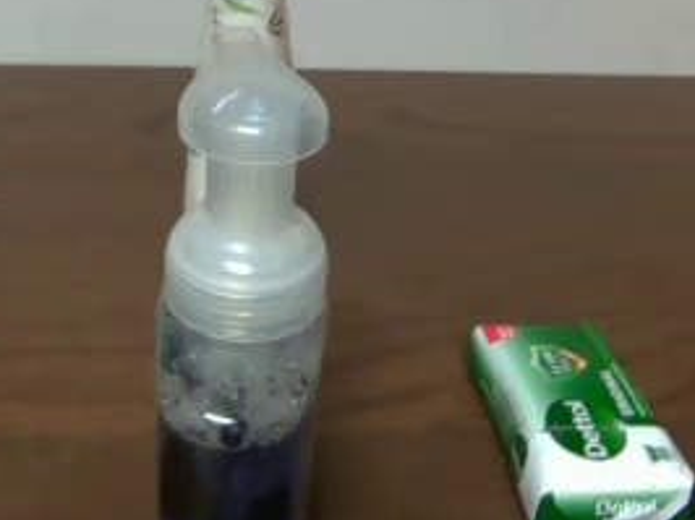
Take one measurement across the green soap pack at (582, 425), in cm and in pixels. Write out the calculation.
True span: about 5.4 cm
Edges: (504, 456), (642, 402)
Span in the image = sqrt((642 - 504)^2 + (456 - 402)^2) = 148 px
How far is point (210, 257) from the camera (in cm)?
18.6
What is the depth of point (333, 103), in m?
0.583
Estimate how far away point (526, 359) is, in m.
0.328
